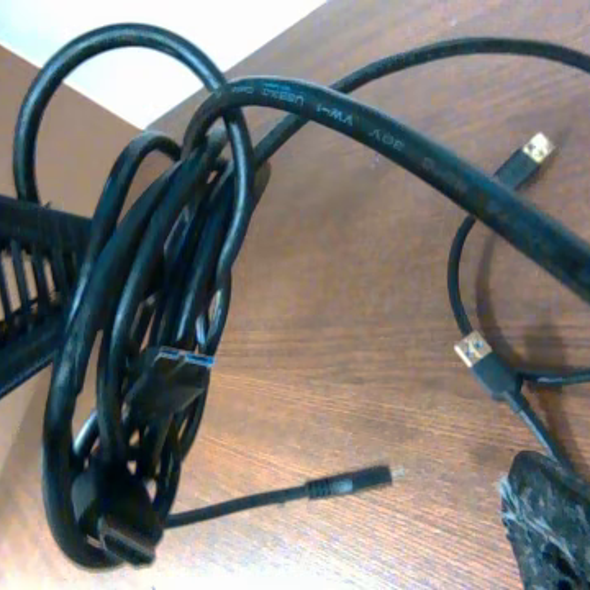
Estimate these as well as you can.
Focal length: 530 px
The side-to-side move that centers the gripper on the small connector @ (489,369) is one hundred fourteen millimetres to the right.
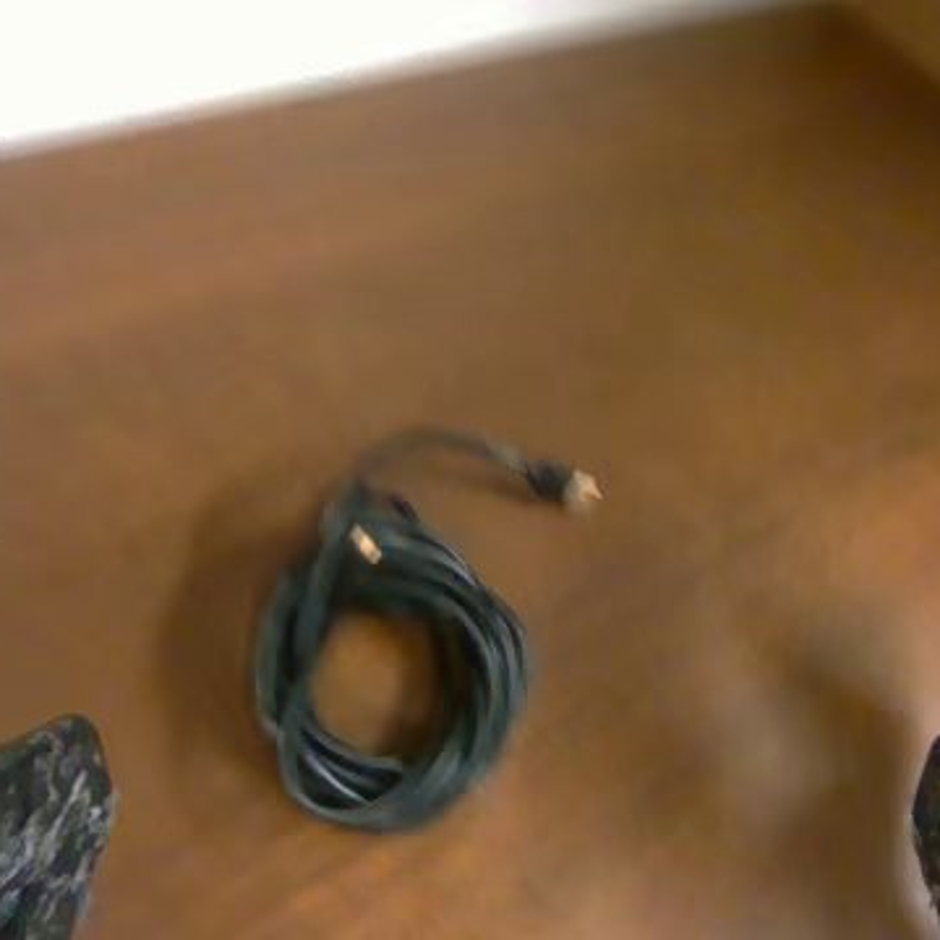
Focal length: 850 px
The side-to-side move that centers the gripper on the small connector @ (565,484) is eighteen millimetres to the right.
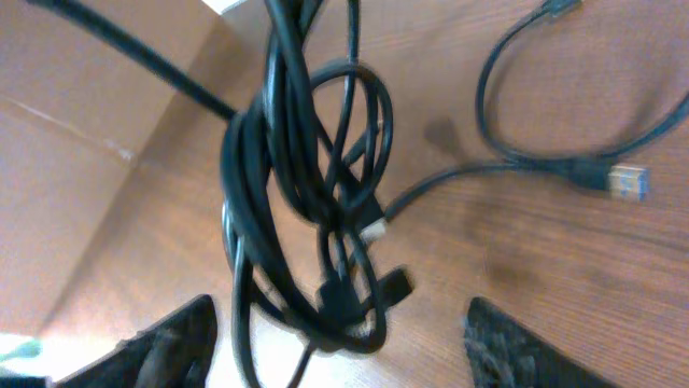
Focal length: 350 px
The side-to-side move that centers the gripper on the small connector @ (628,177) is one hundred forty-five millimetres to the right.
